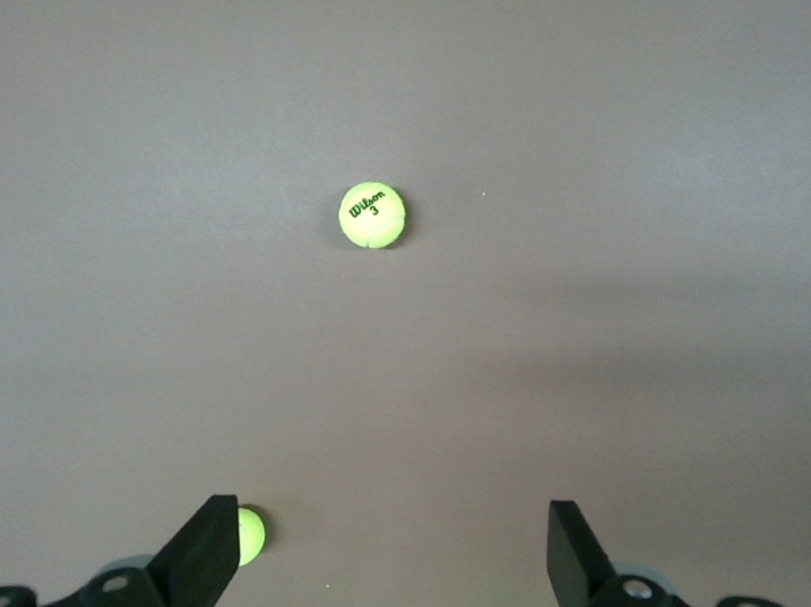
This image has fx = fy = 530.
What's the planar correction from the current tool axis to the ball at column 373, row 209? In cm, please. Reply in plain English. The in-plane displacement from the gripper axis to the ball at column 373, row 209 amounts to 4.4cm to the left and 15.2cm up.
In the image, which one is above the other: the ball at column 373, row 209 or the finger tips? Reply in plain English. The ball at column 373, row 209 appears above the finger tips in the image.
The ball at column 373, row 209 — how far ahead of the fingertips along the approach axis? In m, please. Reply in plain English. Depth-wise, along the approach, the ball at column 373, row 209 lies in front of the fingers by 0.379m.
